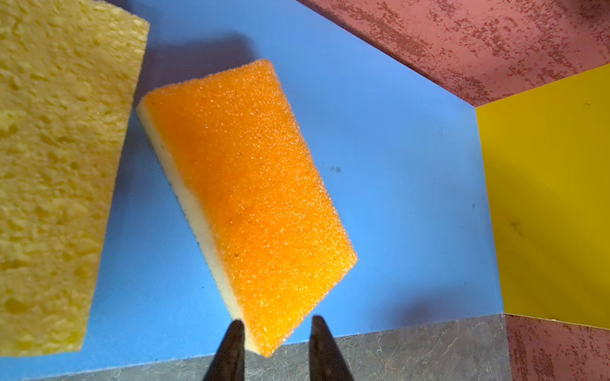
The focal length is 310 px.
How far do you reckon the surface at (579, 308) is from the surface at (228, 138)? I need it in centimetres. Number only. 32
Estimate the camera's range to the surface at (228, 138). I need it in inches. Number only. 5
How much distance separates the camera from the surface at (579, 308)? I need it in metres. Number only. 0.29
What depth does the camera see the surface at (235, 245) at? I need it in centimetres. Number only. 13
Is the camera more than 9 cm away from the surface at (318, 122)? yes
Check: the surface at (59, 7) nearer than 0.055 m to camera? no
